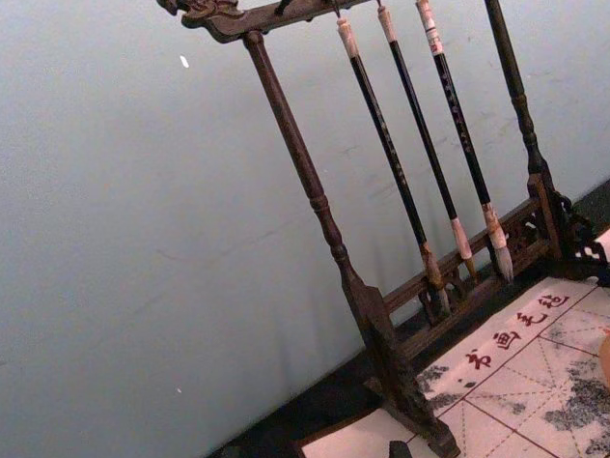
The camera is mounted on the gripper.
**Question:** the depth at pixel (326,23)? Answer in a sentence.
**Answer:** From the look of it, pixel (326,23) is 377 millimeters from the camera.

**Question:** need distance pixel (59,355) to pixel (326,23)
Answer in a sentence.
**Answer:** A string stretched from pixel (59,355) to pixel (326,23) would measure 400 millimeters.

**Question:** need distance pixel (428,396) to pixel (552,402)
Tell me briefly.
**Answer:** The distance from pixel (428,396) to pixel (552,402) is 75 millimeters.

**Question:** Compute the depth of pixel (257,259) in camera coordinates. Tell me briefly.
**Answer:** Pixel (257,259) lies at roughly 388 millimeters from the camera.

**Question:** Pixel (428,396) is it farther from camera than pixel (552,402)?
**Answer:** Yes.

